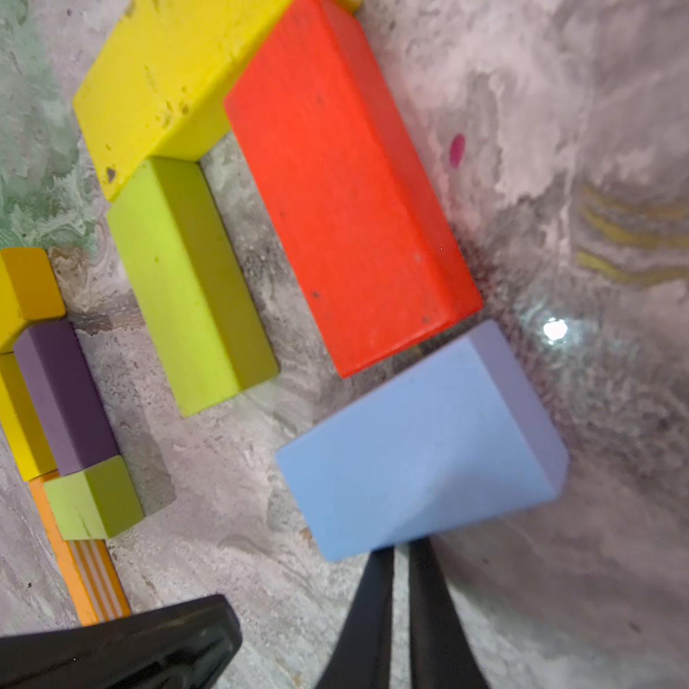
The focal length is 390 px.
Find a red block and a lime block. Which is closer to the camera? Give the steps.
Red block: at (348, 192), depth ~ 6.9 cm
Lime block: at (185, 279), depth ~ 9.9 cm
Compare the depths: 6.9 < 9.9
Answer: red block
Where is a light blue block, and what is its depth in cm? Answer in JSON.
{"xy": [418, 442], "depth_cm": 7.2}
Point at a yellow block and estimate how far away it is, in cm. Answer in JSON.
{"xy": [167, 82], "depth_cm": 8.8}
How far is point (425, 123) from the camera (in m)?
0.074
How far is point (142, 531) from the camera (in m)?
0.183
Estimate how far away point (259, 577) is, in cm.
13.8
